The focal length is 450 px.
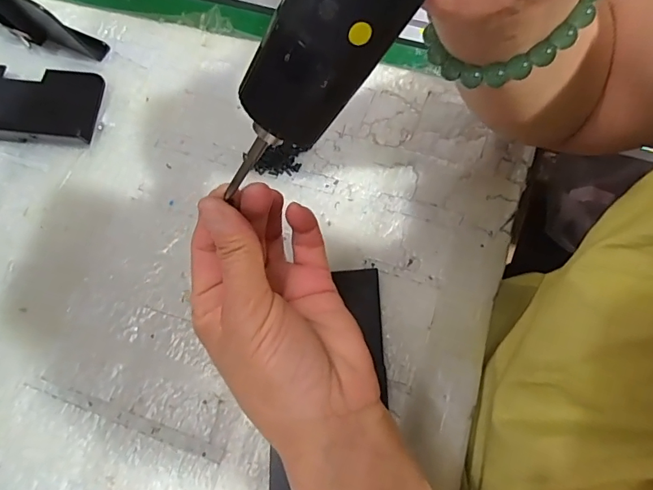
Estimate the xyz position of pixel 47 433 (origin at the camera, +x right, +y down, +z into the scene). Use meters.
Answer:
(-0.186, 0.126, 0.288)

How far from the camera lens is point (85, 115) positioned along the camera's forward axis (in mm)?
357

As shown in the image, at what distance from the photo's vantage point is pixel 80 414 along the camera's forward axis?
29.3 cm

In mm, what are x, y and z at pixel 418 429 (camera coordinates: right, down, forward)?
(58, 118, 293)

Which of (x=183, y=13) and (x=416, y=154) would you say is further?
(x=183, y=13)

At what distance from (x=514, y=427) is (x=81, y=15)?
49.0cm

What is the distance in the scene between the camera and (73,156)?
0.364 meters

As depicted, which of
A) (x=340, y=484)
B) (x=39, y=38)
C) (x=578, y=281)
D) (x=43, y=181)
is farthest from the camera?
(x=39, y=38)

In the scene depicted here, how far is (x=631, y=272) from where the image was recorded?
0.190 metres

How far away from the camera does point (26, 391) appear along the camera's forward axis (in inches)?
11.73

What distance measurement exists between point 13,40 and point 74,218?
0.672 feet

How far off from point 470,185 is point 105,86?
1.049 feet

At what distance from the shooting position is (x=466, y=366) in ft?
1.018

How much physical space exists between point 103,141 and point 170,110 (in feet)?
0.203

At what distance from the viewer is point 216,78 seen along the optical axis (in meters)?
0.391

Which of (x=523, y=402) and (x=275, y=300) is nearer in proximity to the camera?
(x=275, y=300)

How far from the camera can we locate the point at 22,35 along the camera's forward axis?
400 millimetres

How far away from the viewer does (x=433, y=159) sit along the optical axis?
0.363 m

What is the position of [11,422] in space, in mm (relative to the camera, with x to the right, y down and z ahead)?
(-215, 121, 291)

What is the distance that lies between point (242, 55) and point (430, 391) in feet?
1.045

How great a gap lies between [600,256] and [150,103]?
0.349m

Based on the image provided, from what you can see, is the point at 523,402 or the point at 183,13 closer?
the point at 523,402

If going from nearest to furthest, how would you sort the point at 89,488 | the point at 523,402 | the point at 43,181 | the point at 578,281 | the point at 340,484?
the point at 340,484, the point at 578,281, the point at 523,402, the point at 89,488, the point at 43,181
